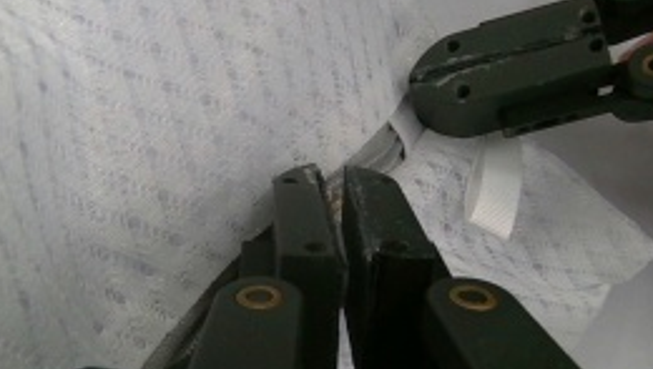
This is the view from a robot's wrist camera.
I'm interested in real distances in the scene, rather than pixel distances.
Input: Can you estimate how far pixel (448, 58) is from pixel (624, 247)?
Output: 2.8 inches
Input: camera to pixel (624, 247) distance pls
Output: Estimated at 6.0 inches.
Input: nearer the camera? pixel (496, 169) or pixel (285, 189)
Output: Pixel (285, 189) is nearer the lens.
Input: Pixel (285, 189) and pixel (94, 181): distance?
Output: I'd say 1.3 inches.
